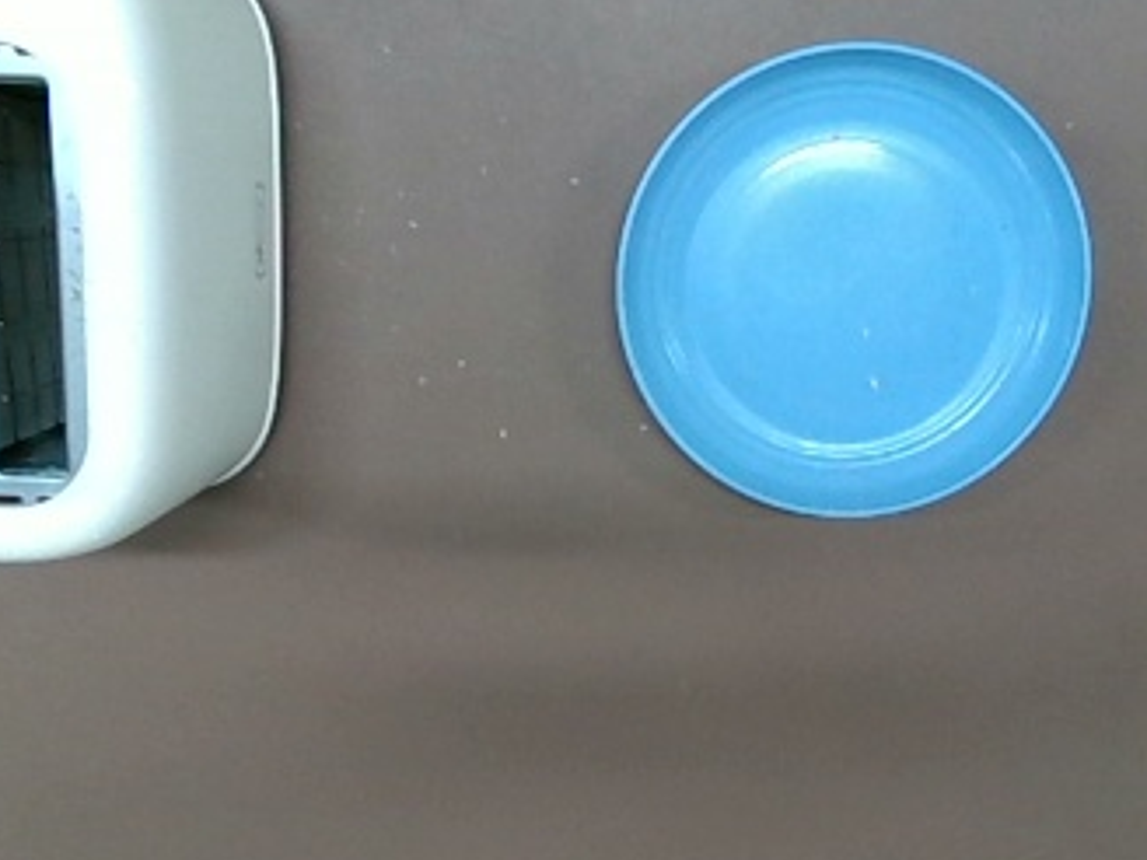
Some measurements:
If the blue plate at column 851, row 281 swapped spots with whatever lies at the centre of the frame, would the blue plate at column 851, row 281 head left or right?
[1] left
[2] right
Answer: [1]
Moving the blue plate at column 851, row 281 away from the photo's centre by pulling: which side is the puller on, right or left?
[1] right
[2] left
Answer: [1]
